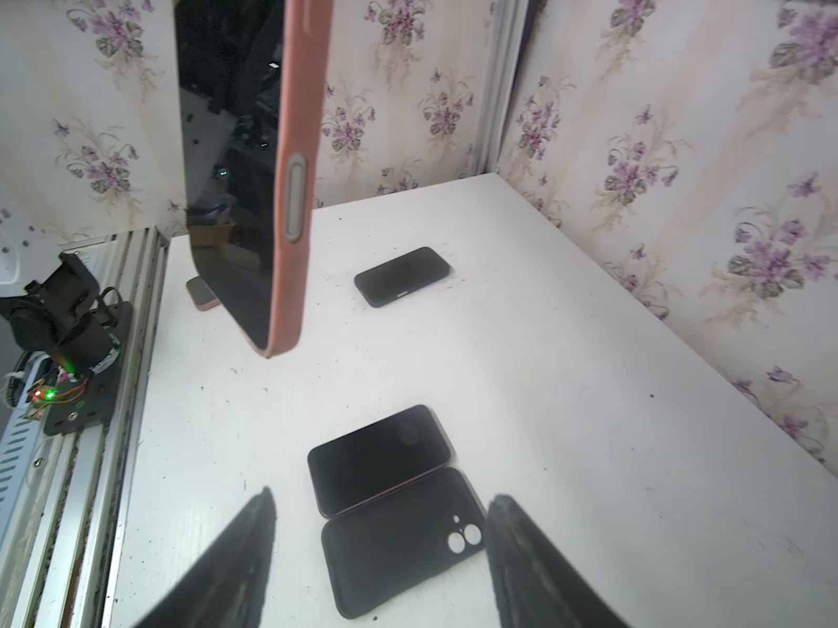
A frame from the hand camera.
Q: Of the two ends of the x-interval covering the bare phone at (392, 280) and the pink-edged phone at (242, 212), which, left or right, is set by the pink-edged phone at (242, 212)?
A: left
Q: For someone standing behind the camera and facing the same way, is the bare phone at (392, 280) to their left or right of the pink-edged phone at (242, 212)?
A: right
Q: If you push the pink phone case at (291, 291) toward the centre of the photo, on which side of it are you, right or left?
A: left
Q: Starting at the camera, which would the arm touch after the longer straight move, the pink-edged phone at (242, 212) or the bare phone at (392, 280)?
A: the bare phone
